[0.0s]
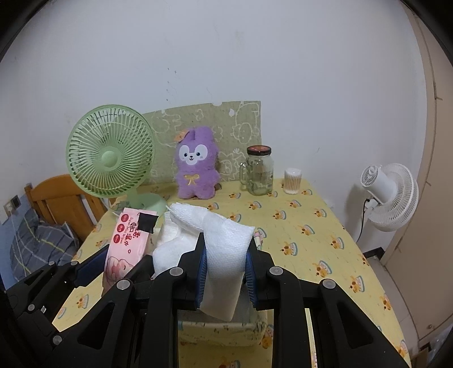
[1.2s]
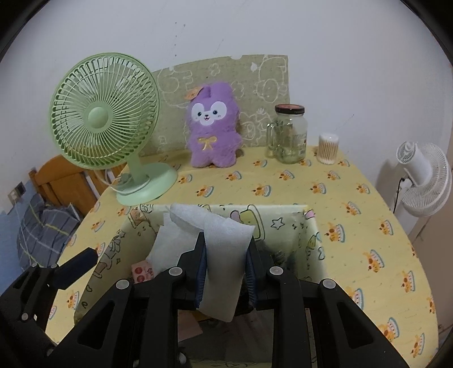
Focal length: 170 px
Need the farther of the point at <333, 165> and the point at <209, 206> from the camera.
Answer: the point at <333, 165>
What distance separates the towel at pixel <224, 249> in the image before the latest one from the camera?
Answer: 99 millimeters
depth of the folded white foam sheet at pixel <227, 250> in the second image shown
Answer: 104 millimeters
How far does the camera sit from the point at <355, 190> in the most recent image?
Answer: 298 millimeters
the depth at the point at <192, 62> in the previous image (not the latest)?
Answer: 428 millimeters
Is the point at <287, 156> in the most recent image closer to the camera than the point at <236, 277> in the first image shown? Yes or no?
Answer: no
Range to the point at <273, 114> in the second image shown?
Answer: 447 millimeters
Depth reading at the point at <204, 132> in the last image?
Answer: 392 millimeters
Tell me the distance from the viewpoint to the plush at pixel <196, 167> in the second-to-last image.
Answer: 497 millimeters
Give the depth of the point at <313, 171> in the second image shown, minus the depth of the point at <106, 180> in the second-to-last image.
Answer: 56 millimeters
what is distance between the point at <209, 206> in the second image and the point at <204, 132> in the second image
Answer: 273 millimeters
